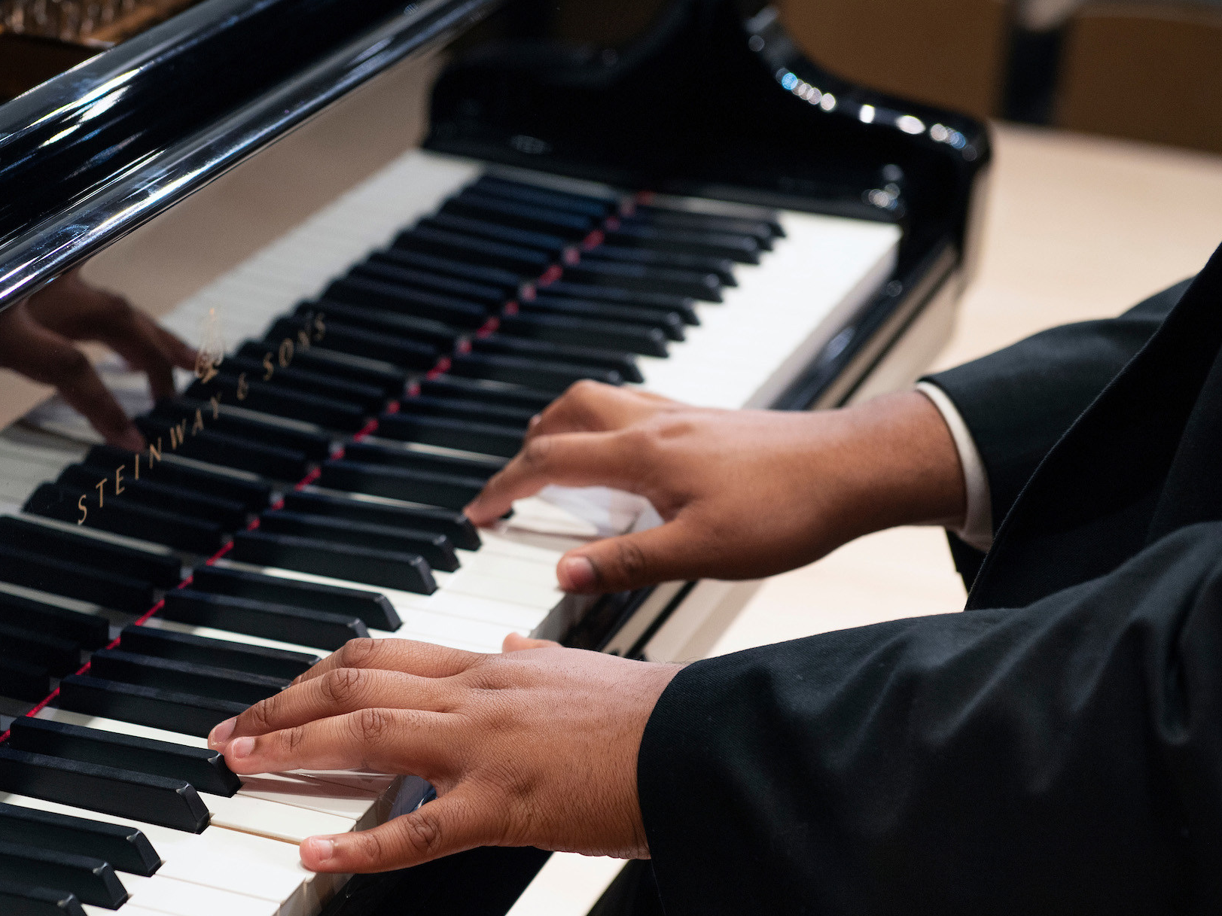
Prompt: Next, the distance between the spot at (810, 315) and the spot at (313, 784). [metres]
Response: roughly 0.476 metres

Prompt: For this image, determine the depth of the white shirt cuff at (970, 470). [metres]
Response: roughly 1.070 metres

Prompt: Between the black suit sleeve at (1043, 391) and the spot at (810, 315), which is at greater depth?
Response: the spot at (810, 315)

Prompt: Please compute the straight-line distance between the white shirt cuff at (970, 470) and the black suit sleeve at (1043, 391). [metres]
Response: roughly 0.045 metres

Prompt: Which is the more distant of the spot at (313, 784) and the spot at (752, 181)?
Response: the spot at (752, 181)

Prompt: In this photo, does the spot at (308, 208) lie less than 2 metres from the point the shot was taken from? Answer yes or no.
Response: yes

